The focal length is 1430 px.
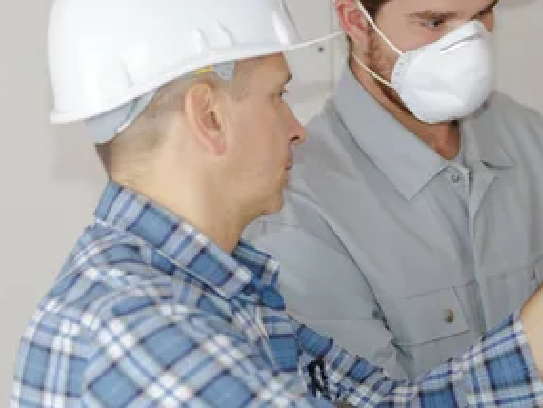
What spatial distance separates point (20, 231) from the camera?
282 centimetres

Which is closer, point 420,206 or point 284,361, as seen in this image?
point 284,361

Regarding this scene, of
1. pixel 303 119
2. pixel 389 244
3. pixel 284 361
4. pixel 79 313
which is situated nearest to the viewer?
pixel 79 313

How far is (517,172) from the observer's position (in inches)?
85.6

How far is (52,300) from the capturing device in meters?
1.38

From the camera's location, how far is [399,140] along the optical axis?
2.06 meters

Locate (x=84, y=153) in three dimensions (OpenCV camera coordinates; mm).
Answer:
(-361, -98, 2795)

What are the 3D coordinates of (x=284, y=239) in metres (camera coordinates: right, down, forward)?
(0.02, 0.05, 1.98)

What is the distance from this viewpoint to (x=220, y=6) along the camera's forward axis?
1.49m

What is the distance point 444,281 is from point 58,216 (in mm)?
1012

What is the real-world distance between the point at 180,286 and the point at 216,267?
0.25 ft

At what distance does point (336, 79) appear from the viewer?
2684 millimetres

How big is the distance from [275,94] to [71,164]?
4.36 feet

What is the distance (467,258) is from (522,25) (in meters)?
0.64

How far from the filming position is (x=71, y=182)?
110 inches

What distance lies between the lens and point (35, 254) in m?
2.82

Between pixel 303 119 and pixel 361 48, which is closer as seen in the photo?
pixel 361 48

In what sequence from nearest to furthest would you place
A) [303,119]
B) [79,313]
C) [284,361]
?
[79,313]
[284,361]
[303,119]

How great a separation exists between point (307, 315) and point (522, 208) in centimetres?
41

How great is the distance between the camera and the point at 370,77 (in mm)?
2080

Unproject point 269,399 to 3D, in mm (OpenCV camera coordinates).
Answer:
(-1, 174, 1280)

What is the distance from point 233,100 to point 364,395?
1.64 feet

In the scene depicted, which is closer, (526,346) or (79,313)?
(79,313)
